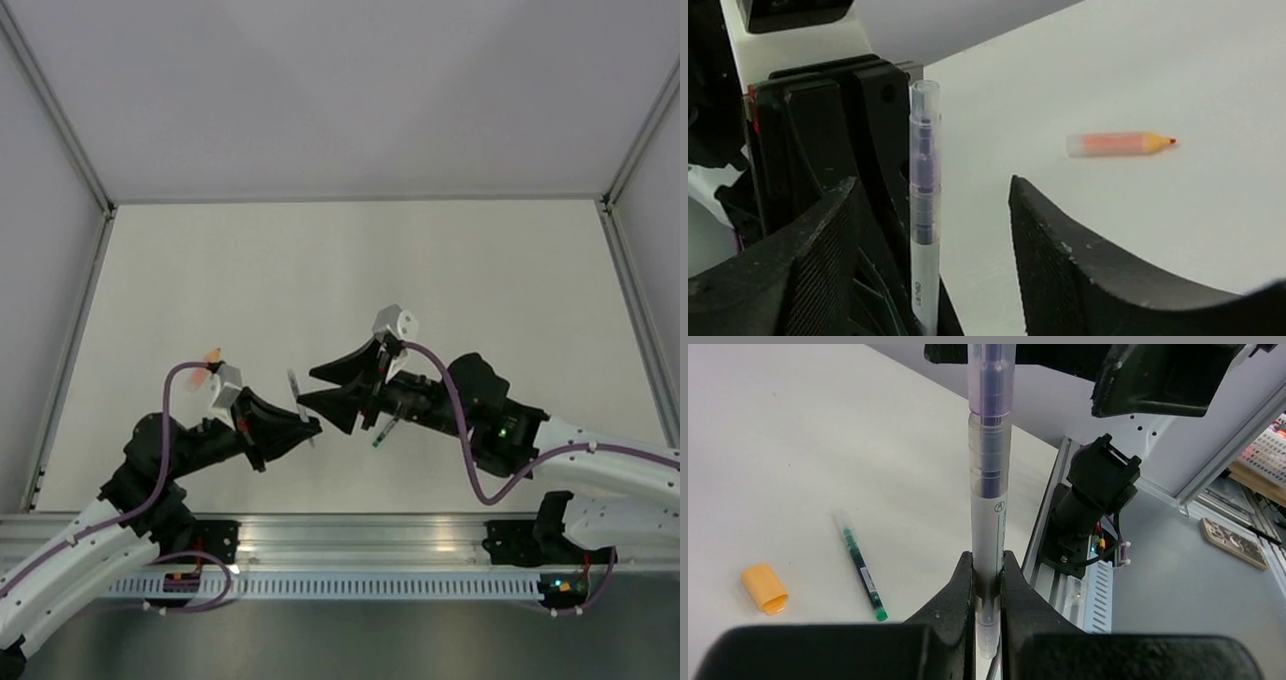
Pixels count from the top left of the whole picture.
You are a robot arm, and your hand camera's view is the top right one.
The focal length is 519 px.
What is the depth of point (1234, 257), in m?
0.407
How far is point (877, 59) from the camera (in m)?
0.227
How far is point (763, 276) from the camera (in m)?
0.081
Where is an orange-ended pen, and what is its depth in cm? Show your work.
Position in the image: (1120, 145)
Endpoints: (1066, 146), (1174, 142)
Apparent span = √((1174 - 1066)² + (146 - 142)²) = 108 px
Actual span ≈ 10.3 cm
Distance = focal length × actual span / apparent span = 519 × 10.3 / 108 = 49.5 cm
